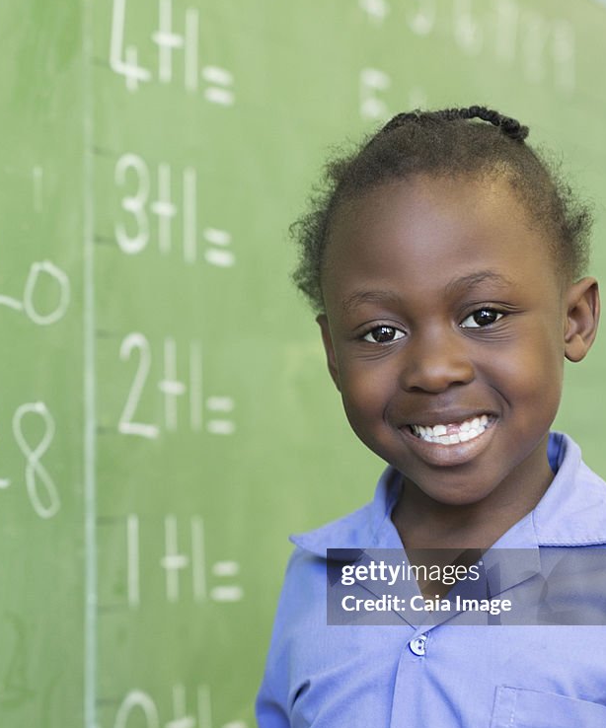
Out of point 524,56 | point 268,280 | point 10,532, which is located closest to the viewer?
point 10,532

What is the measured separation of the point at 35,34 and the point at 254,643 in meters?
0.71

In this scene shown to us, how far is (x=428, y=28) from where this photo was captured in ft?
5.16

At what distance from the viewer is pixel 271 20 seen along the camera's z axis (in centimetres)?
134

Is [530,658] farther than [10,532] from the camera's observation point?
No

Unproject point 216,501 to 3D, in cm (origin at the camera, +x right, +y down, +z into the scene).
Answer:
(-10, 16, 124)

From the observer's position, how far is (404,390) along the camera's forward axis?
739mm

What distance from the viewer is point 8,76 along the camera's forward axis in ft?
3.51

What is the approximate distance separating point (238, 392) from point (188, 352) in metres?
0.09

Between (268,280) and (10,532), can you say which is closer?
(10,532)

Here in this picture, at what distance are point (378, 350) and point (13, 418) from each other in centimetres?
45

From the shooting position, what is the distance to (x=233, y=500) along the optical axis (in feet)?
4.14

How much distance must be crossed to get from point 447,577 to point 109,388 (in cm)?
47

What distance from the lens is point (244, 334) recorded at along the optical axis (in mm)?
1288

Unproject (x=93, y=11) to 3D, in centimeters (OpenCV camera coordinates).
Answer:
(-21, -36, 115)

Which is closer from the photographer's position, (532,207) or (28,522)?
(532,207)

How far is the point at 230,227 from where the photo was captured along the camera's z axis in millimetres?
1281

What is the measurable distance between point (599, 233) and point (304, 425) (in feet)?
2.44

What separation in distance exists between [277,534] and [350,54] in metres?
0.63

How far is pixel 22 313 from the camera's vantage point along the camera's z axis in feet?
3.51

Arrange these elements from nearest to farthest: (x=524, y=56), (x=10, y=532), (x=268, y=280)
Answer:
(x=10, y=532) < (x=268, y=280) < (x=524, y=56)

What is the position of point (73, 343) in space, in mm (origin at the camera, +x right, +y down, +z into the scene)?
(-231, -20, 1113)

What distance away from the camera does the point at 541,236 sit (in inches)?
30.2
